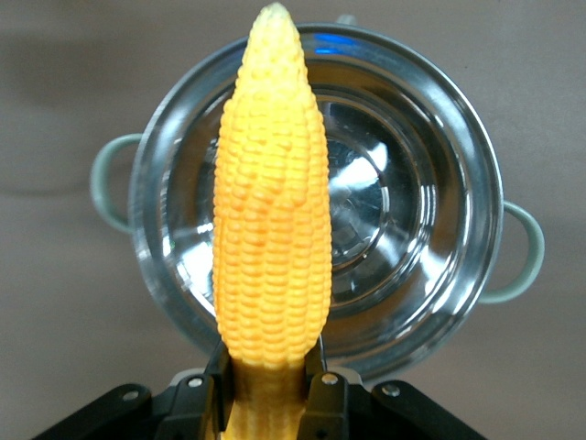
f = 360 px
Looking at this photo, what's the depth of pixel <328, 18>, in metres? ~0.326 m
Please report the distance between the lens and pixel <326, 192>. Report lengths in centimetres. ~11.4 cm
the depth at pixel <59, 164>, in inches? ~13.9 in
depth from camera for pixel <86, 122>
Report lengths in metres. ~0.352 m
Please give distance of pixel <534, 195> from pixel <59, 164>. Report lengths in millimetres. ~466 mm
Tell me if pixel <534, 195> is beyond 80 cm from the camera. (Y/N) N
